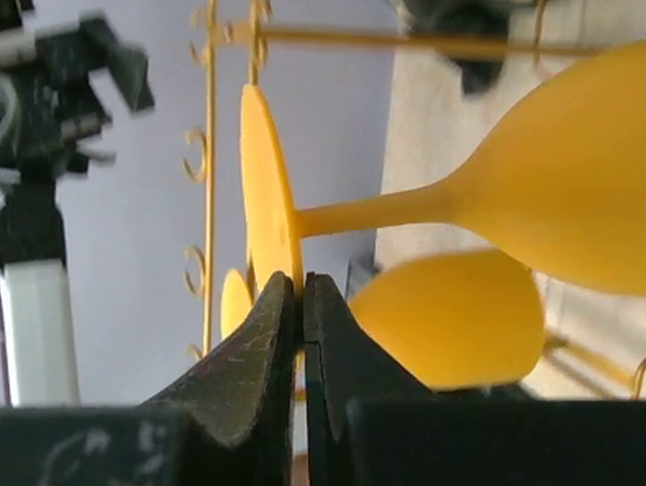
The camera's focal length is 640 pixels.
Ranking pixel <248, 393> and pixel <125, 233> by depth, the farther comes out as pixel <125, 233>.
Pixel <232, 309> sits 14 inches from the camera.
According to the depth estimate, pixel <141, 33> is 30 inches from the camera.
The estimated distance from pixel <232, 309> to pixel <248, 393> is 11 inches.
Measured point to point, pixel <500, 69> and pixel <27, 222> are 19 inches apart.
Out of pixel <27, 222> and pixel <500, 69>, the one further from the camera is pixel <500, 69>.
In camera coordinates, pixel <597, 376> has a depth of 22 inches.
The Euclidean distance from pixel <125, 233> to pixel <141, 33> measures 10 inches.
